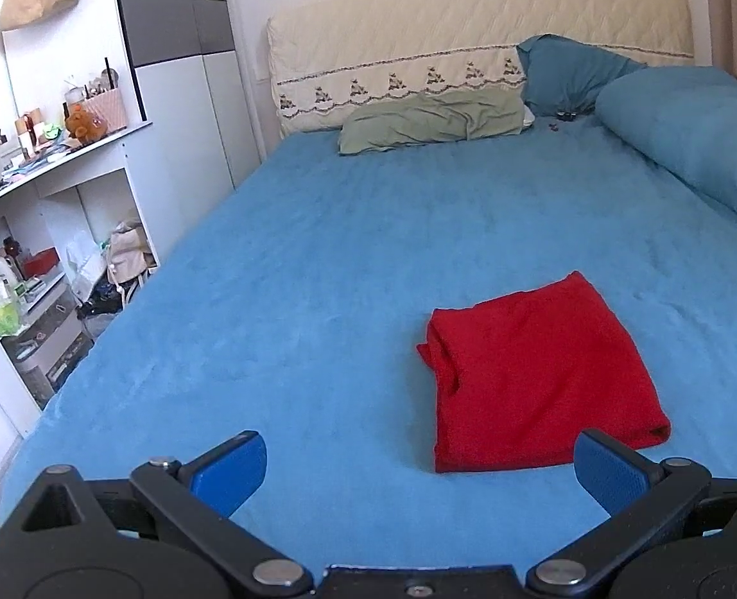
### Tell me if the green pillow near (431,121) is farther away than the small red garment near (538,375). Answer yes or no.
yes

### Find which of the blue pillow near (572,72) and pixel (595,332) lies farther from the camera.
the blue pillow near (572,72)

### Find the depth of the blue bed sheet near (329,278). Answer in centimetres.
~79.9 centimetres

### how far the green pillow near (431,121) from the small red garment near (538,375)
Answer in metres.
~1.254 metres

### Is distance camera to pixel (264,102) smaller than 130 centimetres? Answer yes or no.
no

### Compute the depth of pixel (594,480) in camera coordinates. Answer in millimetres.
~114 millimetres

